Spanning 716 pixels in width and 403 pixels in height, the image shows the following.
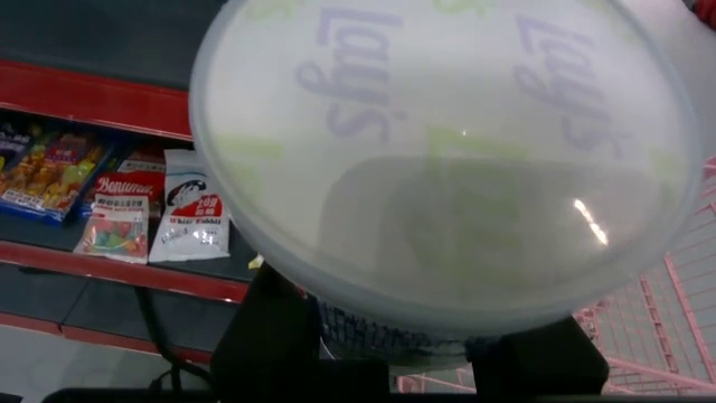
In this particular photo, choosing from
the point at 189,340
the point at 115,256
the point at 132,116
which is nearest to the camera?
the point at 132,116

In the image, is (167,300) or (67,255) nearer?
(67,255)

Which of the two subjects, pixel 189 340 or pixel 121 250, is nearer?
pixel 121 250

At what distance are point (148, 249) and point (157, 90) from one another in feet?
1.434

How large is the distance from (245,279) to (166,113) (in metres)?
0.396

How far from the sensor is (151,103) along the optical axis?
297mm

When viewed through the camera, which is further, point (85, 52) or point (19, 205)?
point (19, 205)

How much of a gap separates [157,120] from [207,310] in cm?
79.1

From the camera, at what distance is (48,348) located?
3.182ft

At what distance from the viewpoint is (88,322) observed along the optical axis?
95.0cm

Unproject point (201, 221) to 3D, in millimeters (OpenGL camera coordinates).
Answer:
(-270, -31, -648)

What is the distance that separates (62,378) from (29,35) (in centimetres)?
97.9

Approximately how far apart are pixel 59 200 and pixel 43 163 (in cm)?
9.8

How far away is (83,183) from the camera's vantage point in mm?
679

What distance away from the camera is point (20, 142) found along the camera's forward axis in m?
0.729

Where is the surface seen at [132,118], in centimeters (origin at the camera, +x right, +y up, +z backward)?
(-18.4, 7.0, -30.4)

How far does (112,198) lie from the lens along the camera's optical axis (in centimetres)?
65.4

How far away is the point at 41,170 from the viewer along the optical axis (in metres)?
0.681

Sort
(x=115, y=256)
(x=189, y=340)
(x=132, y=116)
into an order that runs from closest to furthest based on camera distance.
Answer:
(x=132, y=116) < (x=115, y=256) < (x=189, y=340)

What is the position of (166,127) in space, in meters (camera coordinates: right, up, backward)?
(-0.156, 0.063, -0.304)

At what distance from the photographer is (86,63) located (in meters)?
0.298

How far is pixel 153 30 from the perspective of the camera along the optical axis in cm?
33.4

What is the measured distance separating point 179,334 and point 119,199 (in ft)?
1.473
